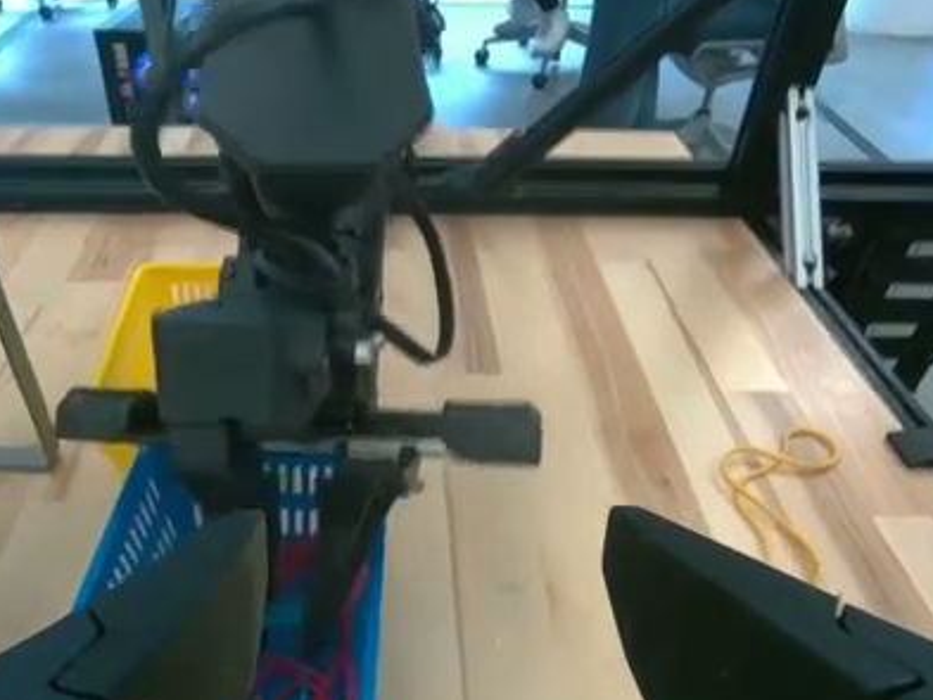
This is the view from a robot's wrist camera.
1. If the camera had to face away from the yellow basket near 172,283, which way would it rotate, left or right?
right
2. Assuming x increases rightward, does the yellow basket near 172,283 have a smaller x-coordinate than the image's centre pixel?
yes
